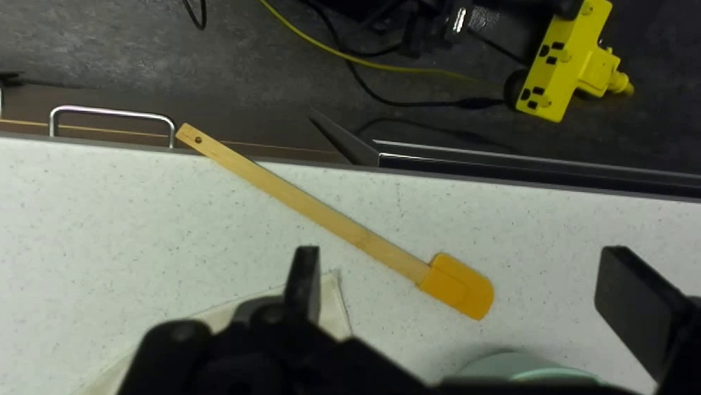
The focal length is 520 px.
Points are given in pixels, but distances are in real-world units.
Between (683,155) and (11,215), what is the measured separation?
1.439 m

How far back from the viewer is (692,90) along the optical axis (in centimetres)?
125.8

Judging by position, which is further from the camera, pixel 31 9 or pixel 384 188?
pixel 31 9

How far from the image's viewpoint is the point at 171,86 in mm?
1152

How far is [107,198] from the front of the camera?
14.69 inches

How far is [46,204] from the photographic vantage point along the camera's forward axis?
368 mm

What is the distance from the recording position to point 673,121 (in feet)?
4.171

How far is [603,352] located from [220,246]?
14.20 inches

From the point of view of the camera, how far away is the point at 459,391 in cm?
9.2

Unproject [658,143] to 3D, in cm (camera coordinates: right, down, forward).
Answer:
(77.1, -13.5, 128.1)

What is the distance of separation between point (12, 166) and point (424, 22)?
0.350 meters

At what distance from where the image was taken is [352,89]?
3.904ft

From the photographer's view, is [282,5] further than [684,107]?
No

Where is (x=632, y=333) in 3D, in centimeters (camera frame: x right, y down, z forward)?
(7.6, 3.7, 13.8)

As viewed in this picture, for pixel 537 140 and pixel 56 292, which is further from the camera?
pixel 537 140

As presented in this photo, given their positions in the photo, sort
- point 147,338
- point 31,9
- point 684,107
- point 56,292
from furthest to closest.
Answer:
point 684,107, point 31,9, point 56,292, point 147,338

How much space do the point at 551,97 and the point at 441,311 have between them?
20.1 centimetres

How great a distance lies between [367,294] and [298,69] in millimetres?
833

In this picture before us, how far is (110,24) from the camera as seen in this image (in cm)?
110.7

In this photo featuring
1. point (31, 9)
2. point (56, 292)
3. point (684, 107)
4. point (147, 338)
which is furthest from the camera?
point (684, 107)

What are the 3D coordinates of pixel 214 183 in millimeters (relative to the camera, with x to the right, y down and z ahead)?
(-100, -11, 382)

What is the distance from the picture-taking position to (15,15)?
3.533 feet

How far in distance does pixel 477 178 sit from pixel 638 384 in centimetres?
26.6
